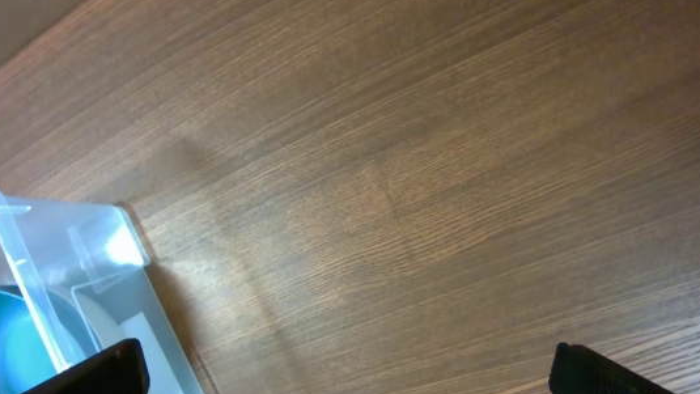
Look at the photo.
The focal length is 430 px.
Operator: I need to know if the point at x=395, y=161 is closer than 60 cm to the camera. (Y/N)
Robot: Y
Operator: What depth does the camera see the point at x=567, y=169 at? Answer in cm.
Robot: I'd estimate 33 cm.
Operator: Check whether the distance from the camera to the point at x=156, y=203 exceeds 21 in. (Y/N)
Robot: N
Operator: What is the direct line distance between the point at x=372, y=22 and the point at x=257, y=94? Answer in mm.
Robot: 122 mm
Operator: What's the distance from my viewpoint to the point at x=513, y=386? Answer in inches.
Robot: The point at x=513, y=386 sits about 13 in away.
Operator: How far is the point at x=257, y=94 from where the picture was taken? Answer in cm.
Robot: I'd say 40 cm.
